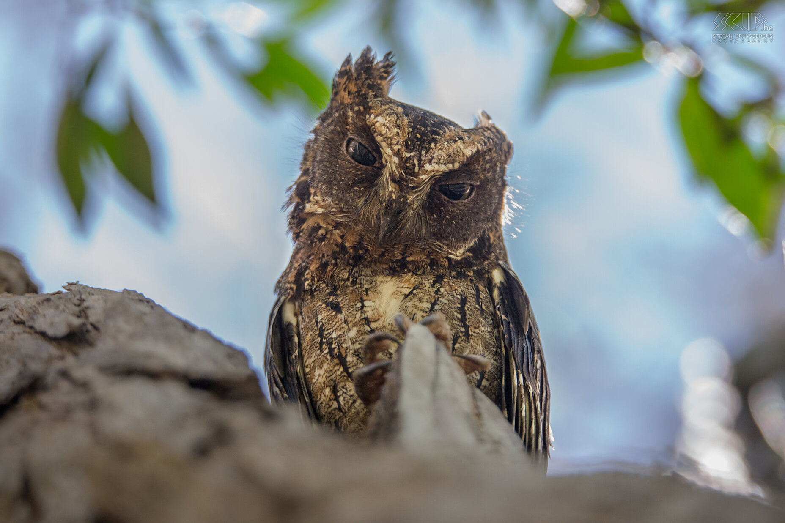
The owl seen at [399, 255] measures 10.5 cm across.
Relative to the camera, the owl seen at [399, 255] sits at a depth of 32.0 cm.
